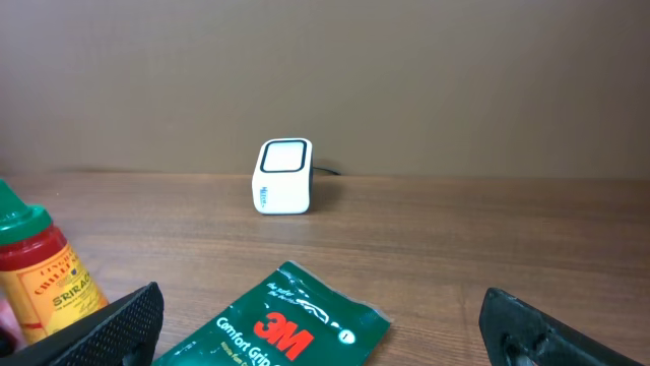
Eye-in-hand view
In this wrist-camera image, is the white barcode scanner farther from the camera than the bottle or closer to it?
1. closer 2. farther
2
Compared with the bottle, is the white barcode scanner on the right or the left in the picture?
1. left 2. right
2
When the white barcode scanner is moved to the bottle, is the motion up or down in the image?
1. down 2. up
1
